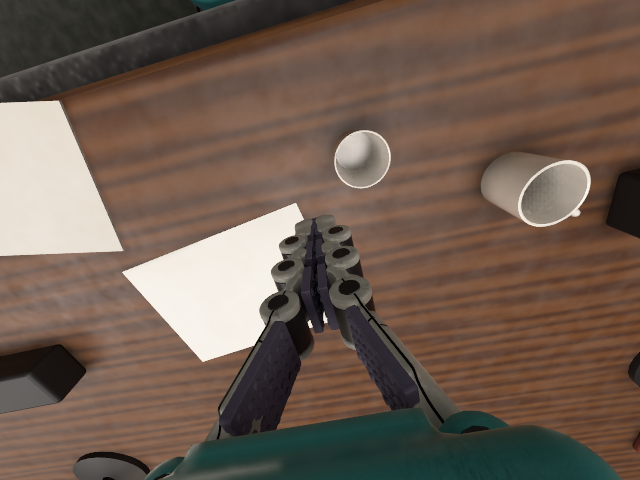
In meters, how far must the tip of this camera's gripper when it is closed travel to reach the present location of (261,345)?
0.08

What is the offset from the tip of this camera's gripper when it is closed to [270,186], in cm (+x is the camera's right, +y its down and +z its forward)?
(-8.1, -9.1, 27.6)

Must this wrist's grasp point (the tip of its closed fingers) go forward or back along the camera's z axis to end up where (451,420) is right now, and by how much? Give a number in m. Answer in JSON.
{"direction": "back", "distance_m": 0.101}

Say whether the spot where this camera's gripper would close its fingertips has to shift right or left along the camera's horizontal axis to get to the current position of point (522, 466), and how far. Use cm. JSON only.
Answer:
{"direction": "right", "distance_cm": 2.5}

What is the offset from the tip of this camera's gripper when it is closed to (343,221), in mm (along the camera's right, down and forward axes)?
(42, -36, 306)

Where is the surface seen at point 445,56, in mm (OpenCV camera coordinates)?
(169, -248, 350)

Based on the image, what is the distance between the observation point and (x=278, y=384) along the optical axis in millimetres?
80

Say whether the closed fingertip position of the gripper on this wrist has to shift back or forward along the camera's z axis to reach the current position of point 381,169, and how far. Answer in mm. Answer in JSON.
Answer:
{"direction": "forward", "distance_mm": 193}

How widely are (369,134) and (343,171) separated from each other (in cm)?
6.1

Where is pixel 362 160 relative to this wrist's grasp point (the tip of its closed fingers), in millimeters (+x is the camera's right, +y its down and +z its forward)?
(66, -126, 251)

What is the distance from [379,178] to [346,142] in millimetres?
94

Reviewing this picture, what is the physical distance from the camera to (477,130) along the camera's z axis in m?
0.39

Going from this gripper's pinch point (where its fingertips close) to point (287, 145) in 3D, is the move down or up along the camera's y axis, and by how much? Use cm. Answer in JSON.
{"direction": "up", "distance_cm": 14.8}

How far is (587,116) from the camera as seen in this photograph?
1.270ft

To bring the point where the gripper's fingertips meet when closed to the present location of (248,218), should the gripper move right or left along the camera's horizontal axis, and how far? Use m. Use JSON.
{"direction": "left", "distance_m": 0.123}

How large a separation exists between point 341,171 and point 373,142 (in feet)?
0.21

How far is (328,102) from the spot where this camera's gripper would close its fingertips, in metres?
0.30

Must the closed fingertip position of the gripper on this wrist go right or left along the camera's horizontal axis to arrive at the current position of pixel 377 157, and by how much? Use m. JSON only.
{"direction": "right", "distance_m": 0.082}

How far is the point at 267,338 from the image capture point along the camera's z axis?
0.264 ft

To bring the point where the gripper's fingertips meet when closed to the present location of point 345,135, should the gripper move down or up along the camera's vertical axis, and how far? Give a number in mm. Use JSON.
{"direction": "up", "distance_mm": 137}
